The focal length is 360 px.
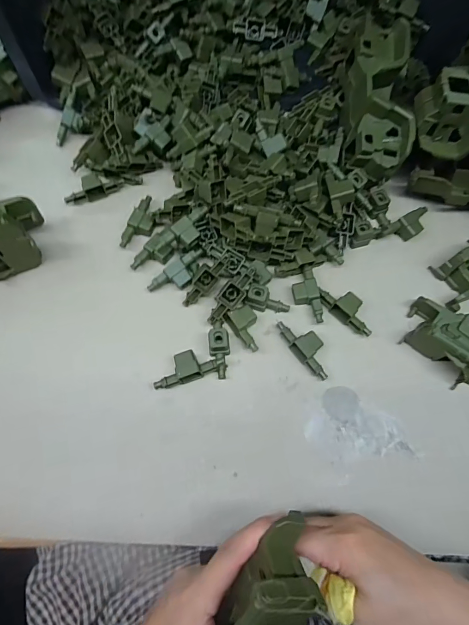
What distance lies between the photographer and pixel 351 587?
0.776ft

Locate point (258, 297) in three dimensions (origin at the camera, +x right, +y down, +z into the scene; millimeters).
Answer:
(23, -15, 358)

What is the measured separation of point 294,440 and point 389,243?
24.1 cm

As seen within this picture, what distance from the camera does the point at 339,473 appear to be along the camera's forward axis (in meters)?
0.324

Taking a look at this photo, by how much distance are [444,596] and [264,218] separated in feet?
1.058

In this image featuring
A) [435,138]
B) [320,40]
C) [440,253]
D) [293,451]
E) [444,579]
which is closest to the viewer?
[444,579]

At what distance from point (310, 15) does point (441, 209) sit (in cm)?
30.8

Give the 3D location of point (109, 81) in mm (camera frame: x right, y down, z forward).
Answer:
(-154, -284, 445)

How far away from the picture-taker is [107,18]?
1.446 feet

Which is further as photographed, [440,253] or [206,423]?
[440,253]

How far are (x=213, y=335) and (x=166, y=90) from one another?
0.948 ft

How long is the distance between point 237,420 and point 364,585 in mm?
152

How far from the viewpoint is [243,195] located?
0.364m

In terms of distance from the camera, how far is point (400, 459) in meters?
0.332

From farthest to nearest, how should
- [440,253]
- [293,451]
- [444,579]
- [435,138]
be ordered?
[440,253], [435,138], [293,451], [444,579]

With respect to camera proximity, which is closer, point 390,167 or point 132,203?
point 390,167

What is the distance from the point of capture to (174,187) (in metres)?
0.429

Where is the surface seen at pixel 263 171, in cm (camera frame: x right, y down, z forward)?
(3.0, -14.8, 38.0)

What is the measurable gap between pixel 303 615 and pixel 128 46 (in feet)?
1.925

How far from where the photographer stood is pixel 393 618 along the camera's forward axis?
0.226 m

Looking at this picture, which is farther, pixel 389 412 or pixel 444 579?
pixel 389 412

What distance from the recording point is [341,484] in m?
0.321

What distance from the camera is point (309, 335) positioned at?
352 millimetres
